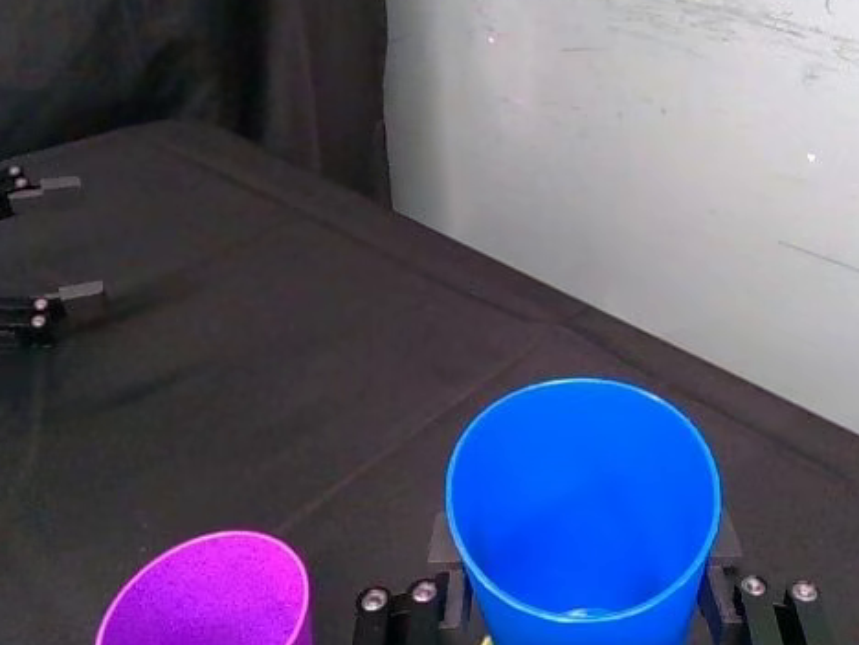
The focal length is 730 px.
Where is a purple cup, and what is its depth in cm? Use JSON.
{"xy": [210, 633], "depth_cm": 27.0}
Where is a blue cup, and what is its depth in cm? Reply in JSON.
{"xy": [584, 526], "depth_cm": 19.8}
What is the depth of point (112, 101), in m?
0.753
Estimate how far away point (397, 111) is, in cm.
101.2
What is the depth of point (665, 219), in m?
0.765
